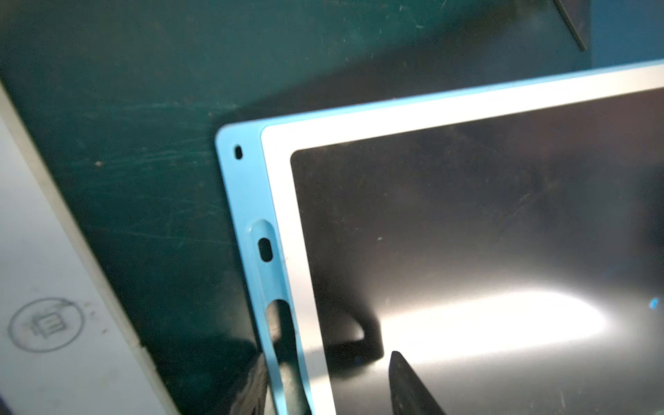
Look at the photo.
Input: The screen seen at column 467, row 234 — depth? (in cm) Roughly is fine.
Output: 9
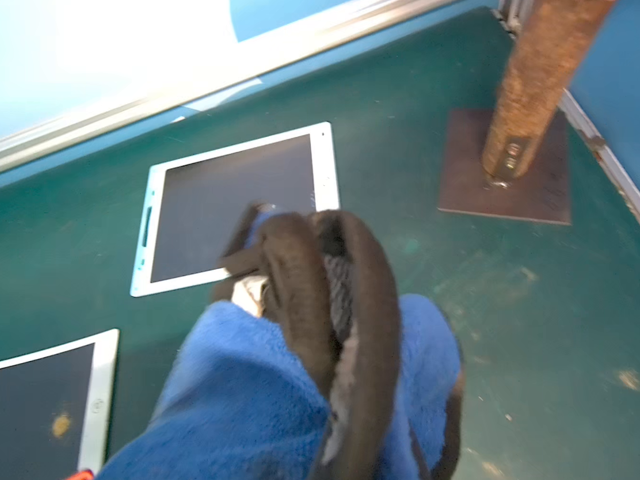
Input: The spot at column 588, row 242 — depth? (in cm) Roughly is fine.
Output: 31
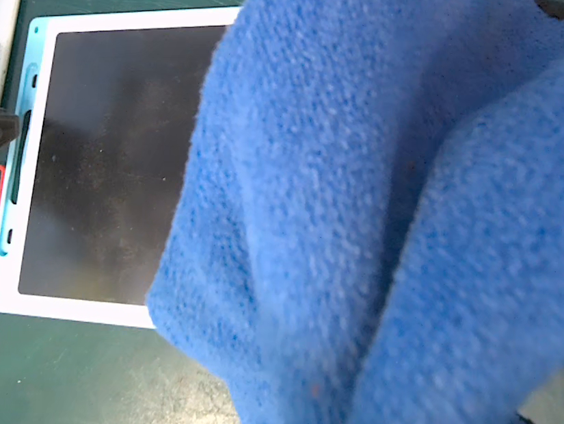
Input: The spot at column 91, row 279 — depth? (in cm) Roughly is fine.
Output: 33
